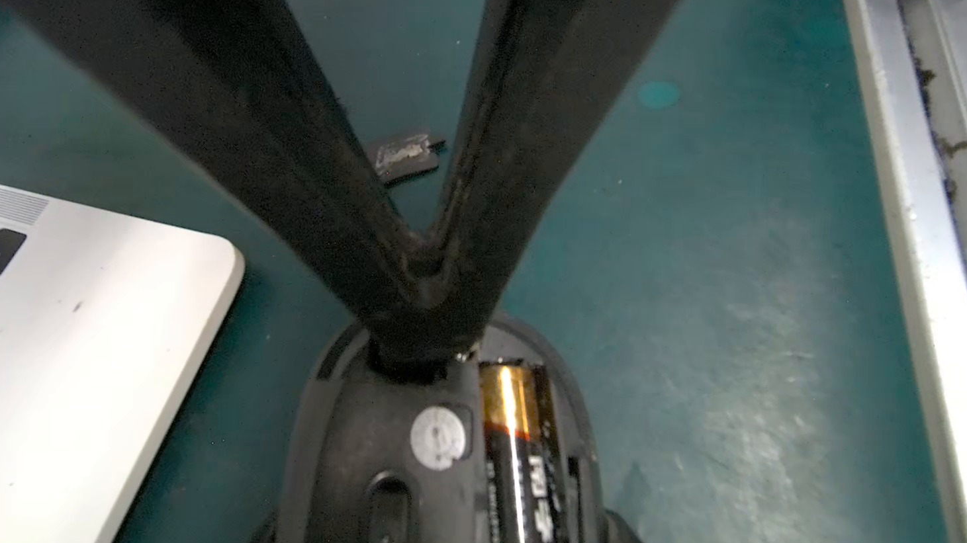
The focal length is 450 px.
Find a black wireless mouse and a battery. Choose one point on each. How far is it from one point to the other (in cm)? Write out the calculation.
Black wireless mouse: at (400, 504), depth ≈ 7.1 cm
Battery: at (524, 484), depth ≈ 7.3 cm
Gap in the image plane ≈ 2.0 cm
Depth gap = 7.3 − 7.1 = 0.2 cm
Total distance = √(gap in the image plane² + depth gap²) = √(2.0² + 0.2²) = 2.0 cm
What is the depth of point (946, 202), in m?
0.112
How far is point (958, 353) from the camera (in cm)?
9.8
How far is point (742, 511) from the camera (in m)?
0.094
